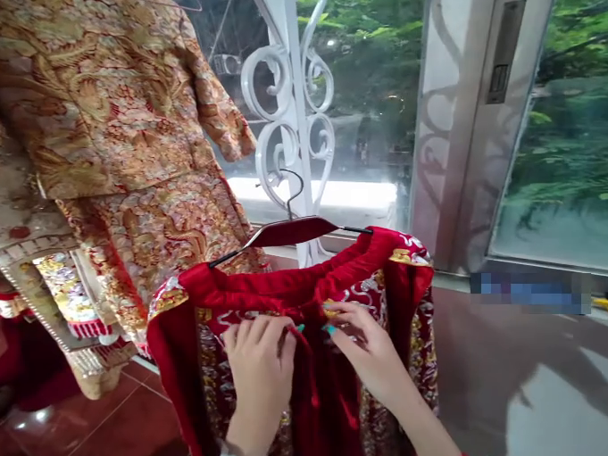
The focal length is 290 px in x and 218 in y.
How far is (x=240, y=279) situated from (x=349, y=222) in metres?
0.40

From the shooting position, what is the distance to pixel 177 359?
0.41 metres

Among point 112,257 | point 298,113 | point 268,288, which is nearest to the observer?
point 298,113

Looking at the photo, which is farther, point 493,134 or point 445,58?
point 493,134

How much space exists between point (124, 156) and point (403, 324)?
0.59 meters

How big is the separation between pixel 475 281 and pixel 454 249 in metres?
0.10

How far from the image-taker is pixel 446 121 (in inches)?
21.34

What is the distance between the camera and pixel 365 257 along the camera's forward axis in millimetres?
430

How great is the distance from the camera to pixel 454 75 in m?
0.48

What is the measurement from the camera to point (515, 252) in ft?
2.33

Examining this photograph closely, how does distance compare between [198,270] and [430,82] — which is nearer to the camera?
[198,270]

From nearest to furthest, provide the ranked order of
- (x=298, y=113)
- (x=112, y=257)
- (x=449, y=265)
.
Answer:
(x=298, y=113) < (x=112, y=257) < (x=449, y=265)

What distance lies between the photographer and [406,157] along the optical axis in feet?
2.09

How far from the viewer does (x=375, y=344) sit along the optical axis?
1.185ft

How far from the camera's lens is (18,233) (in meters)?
0.41

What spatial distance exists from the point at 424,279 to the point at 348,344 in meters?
0.18

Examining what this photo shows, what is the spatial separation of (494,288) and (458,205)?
0.25m

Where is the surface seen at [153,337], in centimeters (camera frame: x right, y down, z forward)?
(-18.9, 18.0, 36.8)

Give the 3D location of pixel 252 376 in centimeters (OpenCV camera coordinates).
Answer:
(-5.9, 21.0, 34.5)

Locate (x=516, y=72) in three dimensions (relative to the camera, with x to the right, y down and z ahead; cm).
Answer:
(33.1, -32.4, 45.4)

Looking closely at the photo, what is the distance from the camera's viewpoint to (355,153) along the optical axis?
0.65 meters

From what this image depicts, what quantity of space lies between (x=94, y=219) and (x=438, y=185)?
0.67m
